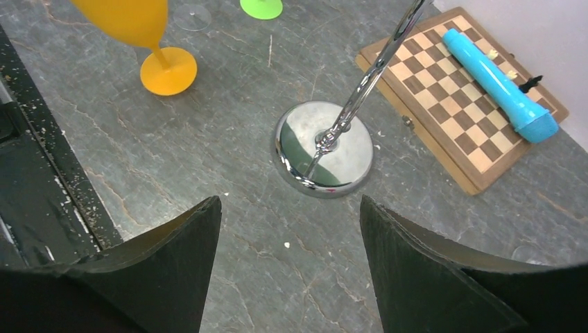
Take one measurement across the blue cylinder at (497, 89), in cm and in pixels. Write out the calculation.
True size ≈ 23.0 cm
Endpoints: (443, 41), (549, 136)
Apparent size = √((549 - 443)² + (136 - 41)²) = 142 px
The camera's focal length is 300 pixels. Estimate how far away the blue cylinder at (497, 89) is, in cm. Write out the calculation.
Distance = focal length · true size / apparent size = 300 · 23.0 / 142 = 48.6 cm
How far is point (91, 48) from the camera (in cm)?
42.0
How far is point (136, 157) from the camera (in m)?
0.372
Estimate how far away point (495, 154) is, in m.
0.459
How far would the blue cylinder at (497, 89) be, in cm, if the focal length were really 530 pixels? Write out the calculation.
Distance = focal length · true size / apparent size = 530 · 23.0 / 142 = 85.8 cm
